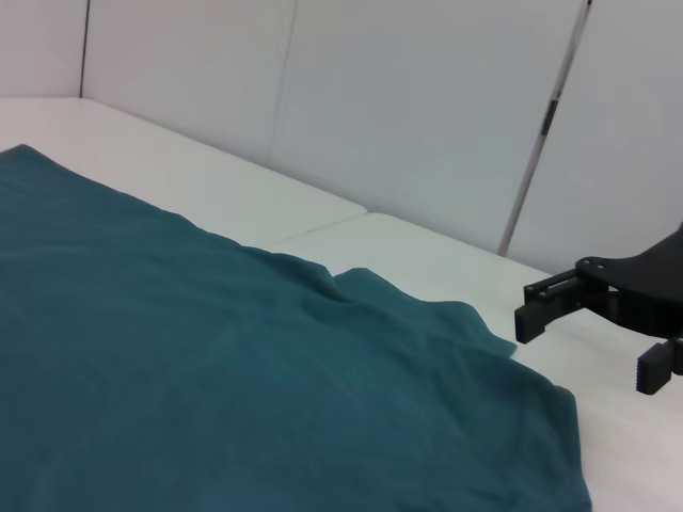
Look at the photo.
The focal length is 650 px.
**What's the camera's distance to the spot at [176, 35]? Round it.**
The spot at [176, 35] has a depth from the camera of 102 cm.

**How much depth separates the spot at [114, 274] from the spot at [311, 253]? Round it.**
From the viewpoint, the spot at [311, 253] is farther than the spot at [114, 274] by approximately 16 cm.

**Measure how far the spot at [183, 431] and the spot at [160, 257] are from each other. Round it.**
Straight-line distance, the spot at [183, 431] to the spot at [160, 257]: 25 cm.

**Determine the distance from the spot at [311, 253] to the spot at [114, 274]. Round it.**
Going straight from the spot at [311, 253] to the spot at [114, 274] covers 22 cm.

**Which of the two, the spot at [392, 182] or the spot at [183, 431], is further from the camera?**
In terms of distance to the camera, between the spot at [392, 182] and the spot at [183, 431] the larger belongs to the spot at [392, 182].

**camera to the spot at [206, 421] distance pls
Round it.**
In this image, the depth of the spot at [206, 421] is roughly 39 cm.

